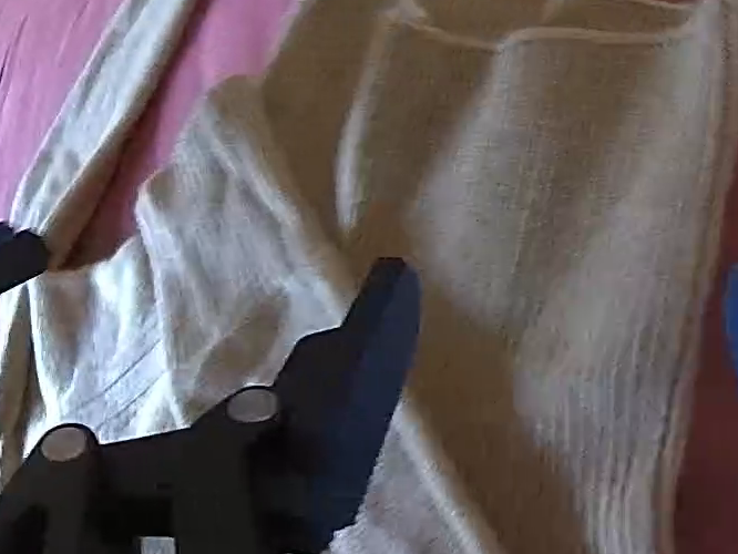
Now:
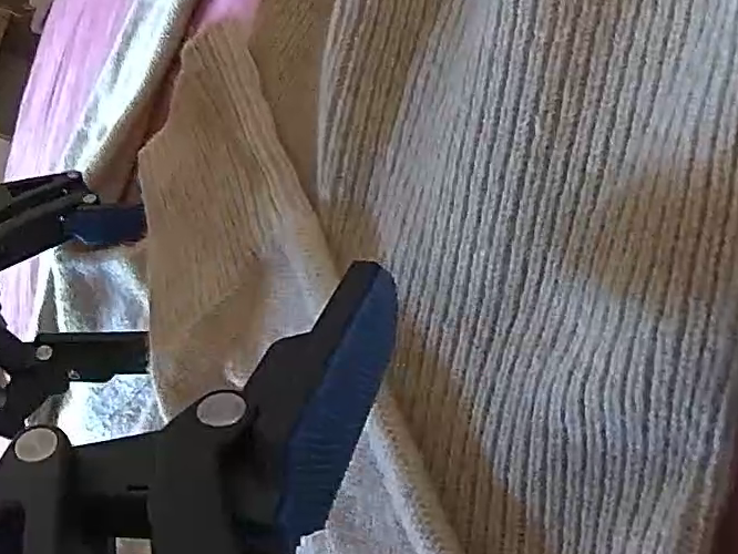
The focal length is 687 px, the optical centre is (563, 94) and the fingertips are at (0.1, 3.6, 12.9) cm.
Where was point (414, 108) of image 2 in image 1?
[433, 170]
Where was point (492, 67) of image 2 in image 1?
[503, 144]
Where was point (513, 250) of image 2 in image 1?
[520, 286]
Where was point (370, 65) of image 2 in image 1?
[392, 133]
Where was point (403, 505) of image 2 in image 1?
[434, 485]
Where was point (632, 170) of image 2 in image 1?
[615, 233]
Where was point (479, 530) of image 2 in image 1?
[496, 499]
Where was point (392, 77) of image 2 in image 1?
[412, 143]
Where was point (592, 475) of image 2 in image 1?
[581, 449]
